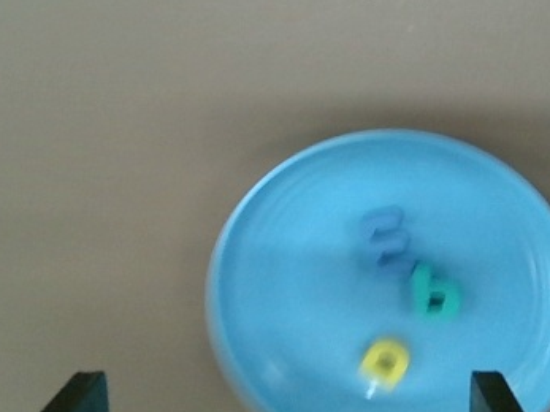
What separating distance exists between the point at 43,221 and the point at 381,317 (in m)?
0.206

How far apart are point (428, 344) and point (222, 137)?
164mm

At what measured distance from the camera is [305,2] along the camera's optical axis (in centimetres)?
30.8

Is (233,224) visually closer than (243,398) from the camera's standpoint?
Yes

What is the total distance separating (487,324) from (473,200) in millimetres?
72

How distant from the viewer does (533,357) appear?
12.98 inches

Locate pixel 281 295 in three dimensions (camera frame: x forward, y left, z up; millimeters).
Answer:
(357, -4, -51)

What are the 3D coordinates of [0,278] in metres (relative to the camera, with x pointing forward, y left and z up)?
(0.396, 0.167, -0.043)

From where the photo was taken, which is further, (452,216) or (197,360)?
(197,360)

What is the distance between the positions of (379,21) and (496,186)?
10.3cm

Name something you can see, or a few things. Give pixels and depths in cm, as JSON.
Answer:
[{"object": "blue plate", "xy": [294, 224], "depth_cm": 34.2}]

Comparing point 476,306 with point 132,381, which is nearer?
point 476,306

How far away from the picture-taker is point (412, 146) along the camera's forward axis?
11.98 inches

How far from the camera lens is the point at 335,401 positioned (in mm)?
367

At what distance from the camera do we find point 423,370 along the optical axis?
0.353 m

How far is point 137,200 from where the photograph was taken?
36.2 cm

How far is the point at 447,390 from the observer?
35.3 cm

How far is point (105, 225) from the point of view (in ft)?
1.217
